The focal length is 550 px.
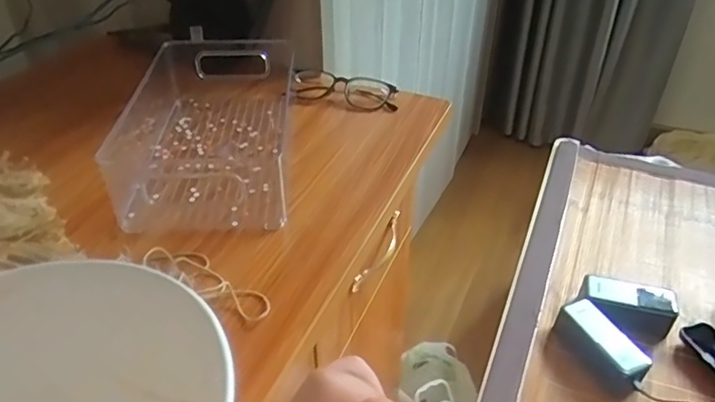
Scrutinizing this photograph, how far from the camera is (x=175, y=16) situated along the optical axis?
74.1 centimetres

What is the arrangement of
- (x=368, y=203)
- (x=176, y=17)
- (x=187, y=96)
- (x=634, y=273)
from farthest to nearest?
(x=634, y=273)
(x=176, y=17)
(x=187, y=96)
(x=368, y=203)

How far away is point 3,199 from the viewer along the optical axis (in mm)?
454

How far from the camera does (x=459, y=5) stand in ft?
4.904

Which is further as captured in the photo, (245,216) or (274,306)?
(245,216)

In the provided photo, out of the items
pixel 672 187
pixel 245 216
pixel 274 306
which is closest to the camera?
pixel 274 306

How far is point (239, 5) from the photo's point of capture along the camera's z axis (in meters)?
0.682

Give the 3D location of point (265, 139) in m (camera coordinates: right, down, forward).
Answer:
(-0.100, -0.067, 0.602)

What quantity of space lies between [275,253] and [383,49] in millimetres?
647

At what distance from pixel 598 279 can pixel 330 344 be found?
47.5 cm

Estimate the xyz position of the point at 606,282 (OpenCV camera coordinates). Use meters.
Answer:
(0.376, 0.123, 0.833)

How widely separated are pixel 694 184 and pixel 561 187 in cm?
23.6

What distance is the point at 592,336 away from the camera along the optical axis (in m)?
0.770

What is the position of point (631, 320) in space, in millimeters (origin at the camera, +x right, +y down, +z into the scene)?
(403, 176, 812)

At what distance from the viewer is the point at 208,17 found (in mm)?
710

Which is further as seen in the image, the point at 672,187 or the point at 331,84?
the point at 672,187

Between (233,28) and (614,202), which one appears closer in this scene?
(233,28)

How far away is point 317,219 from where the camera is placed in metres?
0.526

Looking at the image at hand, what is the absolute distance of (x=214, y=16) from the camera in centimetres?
70.3

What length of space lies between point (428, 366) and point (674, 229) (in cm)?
51.1

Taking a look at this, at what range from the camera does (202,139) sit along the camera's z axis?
60.4cm

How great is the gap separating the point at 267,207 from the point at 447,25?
42.71 inches
